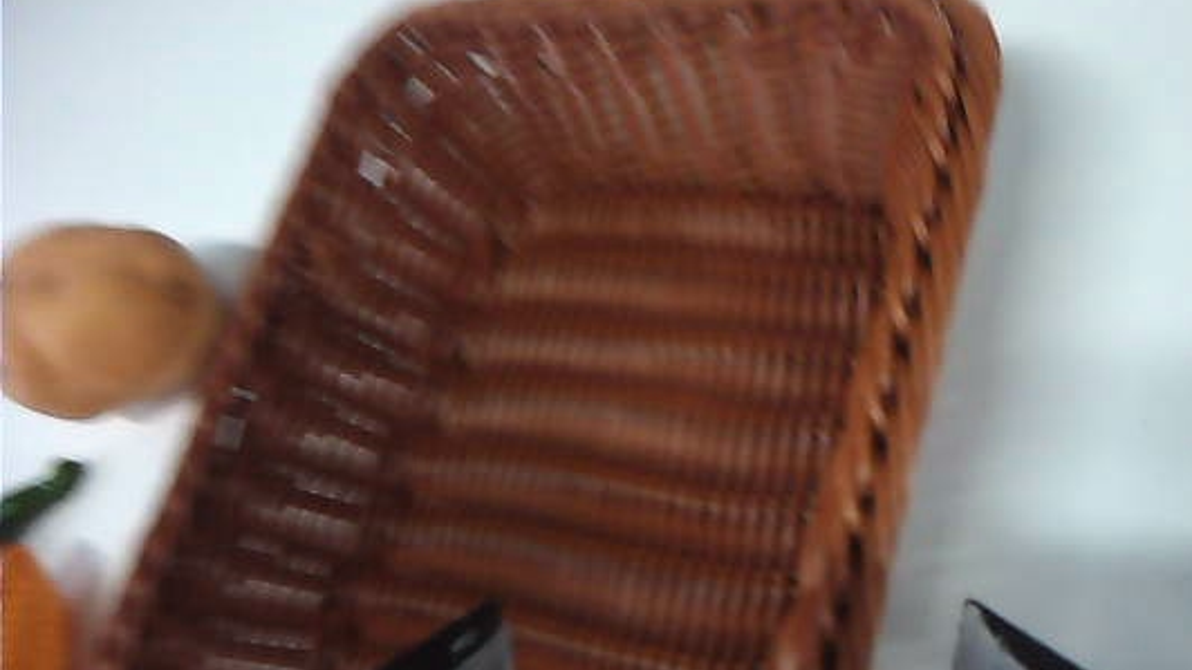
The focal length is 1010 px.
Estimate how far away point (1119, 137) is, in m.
0.276
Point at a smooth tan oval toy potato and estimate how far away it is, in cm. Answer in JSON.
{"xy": [113, 308], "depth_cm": 31.6}
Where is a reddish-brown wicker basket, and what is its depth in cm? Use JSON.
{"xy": [579, 352], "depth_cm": 30.9}
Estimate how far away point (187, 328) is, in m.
0.329
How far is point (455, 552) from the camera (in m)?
0.303
